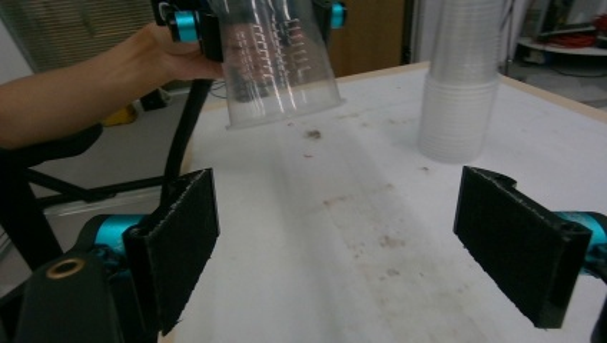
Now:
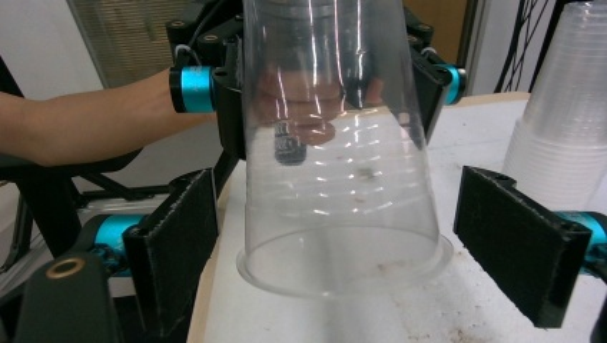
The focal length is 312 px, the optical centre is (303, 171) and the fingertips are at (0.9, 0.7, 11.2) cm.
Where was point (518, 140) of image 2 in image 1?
[428, 89]
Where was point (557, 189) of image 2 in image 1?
[460, 127]
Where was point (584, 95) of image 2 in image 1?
[469, 43]
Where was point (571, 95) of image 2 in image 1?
[460, 44]
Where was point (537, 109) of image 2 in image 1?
[438, 61]
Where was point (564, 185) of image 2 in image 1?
[465, 120]
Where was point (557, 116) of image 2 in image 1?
[452, 64]
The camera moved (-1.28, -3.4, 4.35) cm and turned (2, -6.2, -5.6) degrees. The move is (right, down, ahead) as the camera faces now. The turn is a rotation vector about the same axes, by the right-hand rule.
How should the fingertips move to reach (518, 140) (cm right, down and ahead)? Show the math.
In image 1: (428, 89)
Lens distortion: small
Corrected for the turn = (428, 89) rotated by (-2, 6.2, 5.6) degrees = (475, 111)
Parallax in x = 475 − 518 = -43 px
Pixels from centre = 475 − 303 = 172 px
Depth = (focal length × move right − pixels from centre × move ahead) / parallax = (312 × (-1.28) − 172 × 4.35) / (-43) = (-399.36 − 748.2) / (-43) = -1147.56 / (-43) = 26.7 cm
Right of the camera ≈ 18.6 cm
Down from the camera ≈ -2.6 cm
Offset = (right, down, depth) − fingertips = (18.6, -2.6, 26.7) − (0.9, 0.7, 11.2) = (17.7, -3.3, 15.5) cm
Would closing now pinch that exact spot? no
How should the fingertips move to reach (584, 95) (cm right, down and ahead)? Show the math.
In image 1: (469, 43)
Lens distortion: small
Corrected for the turn = (469, 43) rotated by (-2, 6.2, 5.6) degrees = (525, 67)
Parallax in x = 525 − 584 = -59 px
Pixels from centre = 525 − 303 = 222 px
Depth = (focal length × move right − pixels from centre × move ahead) / parallax = (312 × (-1.28) − 222 × 4.35) / (-59) = (-399.36 − 965.7) / (-59) = -1365.06 / (-59) = 23.1 cm
Right of the camera ≈ 21.0 cm
Down from the camera ≈ -5.7 cm
Offset = (right, down, depth) − fingertips = (21.0, -5.7, 23.1) − (0.9, 0.7, 11.2) = (20.1, -6.4, 11.9) cm
Would closing now pinch that exact spot? no
